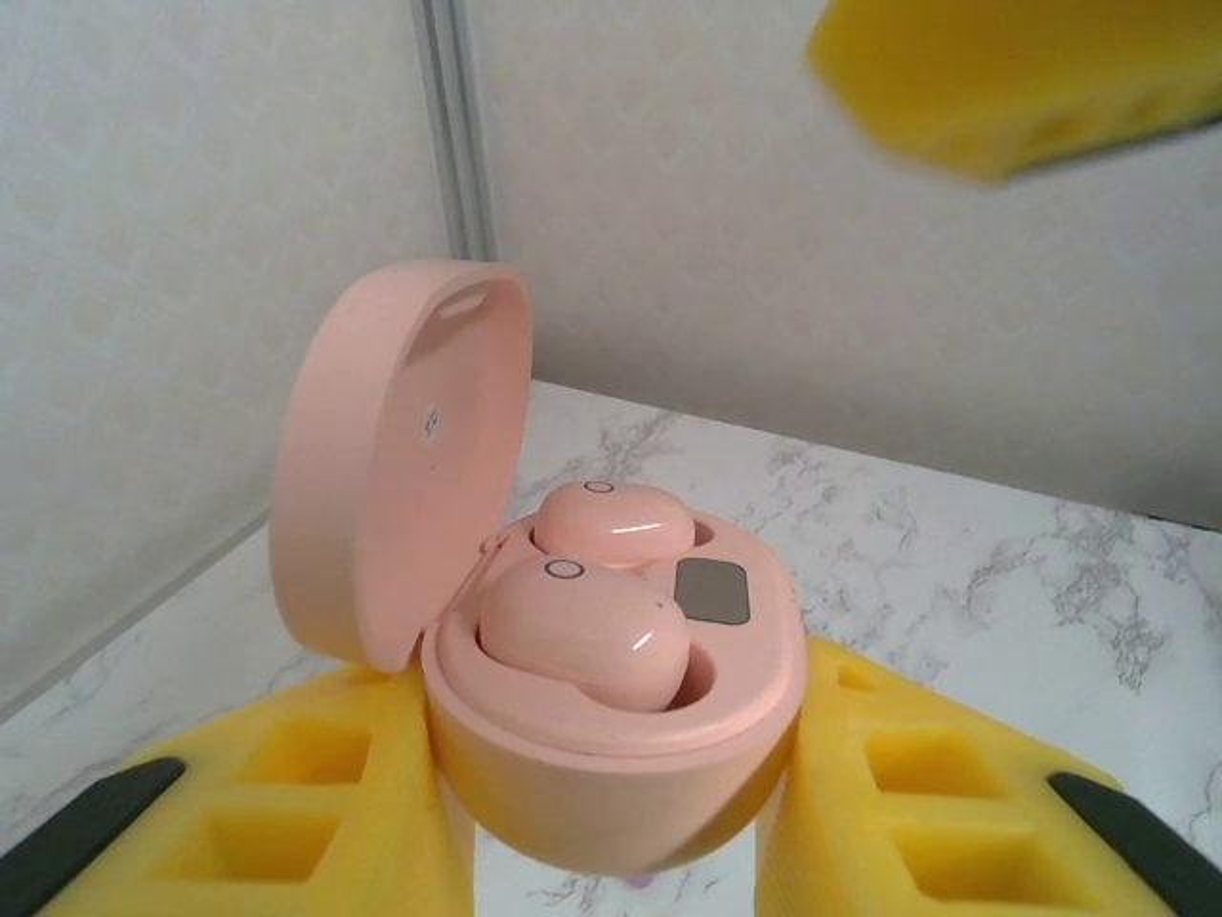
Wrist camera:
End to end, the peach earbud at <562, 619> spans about 2.0 cm.
